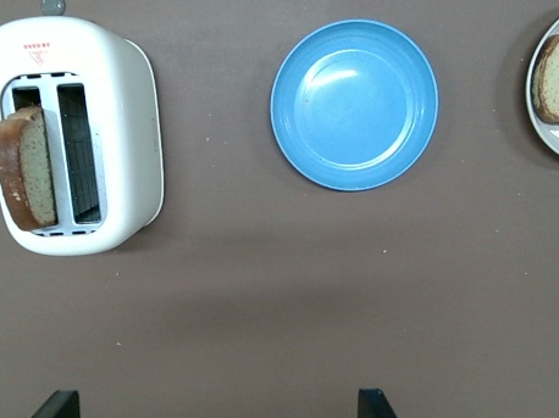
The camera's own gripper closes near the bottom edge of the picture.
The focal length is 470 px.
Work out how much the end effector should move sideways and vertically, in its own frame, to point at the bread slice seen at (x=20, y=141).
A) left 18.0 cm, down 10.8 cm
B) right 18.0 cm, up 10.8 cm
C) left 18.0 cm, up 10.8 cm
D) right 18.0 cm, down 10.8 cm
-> C) left 18.0 cm, up 10.8 cm
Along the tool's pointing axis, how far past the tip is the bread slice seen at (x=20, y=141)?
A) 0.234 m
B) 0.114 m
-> A) 0.234 m
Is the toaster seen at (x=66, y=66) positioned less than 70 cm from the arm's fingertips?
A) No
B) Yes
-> B) Yes
